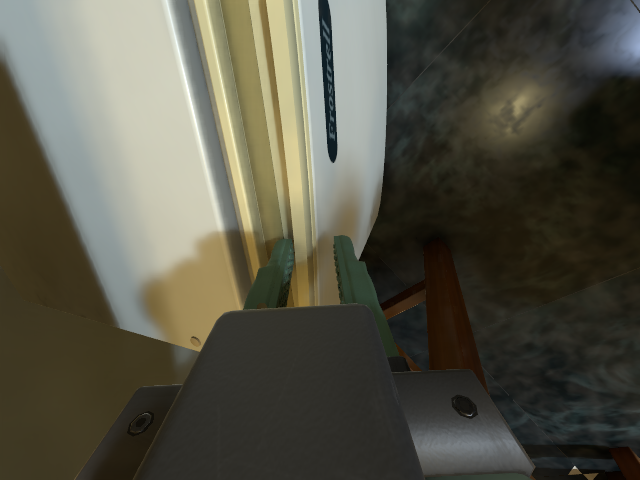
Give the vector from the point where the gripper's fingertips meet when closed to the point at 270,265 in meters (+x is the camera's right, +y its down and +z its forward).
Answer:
(-0.022, 0.008, -0.038)

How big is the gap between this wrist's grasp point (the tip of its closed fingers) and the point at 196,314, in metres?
0.134

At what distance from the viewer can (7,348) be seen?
1.359ft

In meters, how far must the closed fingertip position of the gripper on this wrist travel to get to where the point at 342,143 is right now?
0.101

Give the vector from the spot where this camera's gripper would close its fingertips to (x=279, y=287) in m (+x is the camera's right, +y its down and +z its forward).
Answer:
(-0.014, 0.016, -0.055)

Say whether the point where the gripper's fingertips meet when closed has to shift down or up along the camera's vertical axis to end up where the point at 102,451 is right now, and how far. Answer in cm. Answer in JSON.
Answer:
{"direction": "down", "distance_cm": 3.5}

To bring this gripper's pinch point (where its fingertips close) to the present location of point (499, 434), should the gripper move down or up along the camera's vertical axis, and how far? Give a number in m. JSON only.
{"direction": "down", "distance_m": 0.031}

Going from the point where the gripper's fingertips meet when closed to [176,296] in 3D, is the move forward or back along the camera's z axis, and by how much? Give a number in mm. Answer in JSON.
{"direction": "forward", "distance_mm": 53}

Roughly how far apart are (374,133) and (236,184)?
28.5cm

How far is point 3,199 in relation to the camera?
25.5cm

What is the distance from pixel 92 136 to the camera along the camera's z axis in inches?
6.95

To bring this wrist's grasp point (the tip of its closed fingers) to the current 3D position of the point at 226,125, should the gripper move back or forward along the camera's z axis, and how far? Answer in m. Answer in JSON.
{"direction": "back", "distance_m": 0.028}

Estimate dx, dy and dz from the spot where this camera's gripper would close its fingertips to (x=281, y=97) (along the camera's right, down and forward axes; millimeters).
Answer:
(-15, -78, -43)

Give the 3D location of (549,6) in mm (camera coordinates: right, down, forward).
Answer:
(365, -371, 394)

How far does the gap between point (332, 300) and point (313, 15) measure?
0.701 feet

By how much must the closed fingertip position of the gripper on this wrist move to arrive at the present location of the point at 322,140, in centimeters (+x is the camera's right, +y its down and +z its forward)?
(0.6, -7.2, -0.3)

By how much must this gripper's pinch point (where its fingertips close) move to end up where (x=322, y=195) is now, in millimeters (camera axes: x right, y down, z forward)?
(6, -37, 7)

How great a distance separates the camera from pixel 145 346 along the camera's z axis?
539mm

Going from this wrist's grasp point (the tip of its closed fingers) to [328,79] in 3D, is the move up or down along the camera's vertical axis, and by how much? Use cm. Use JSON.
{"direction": "up", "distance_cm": 11.3}

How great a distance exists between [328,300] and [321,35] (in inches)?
7.70
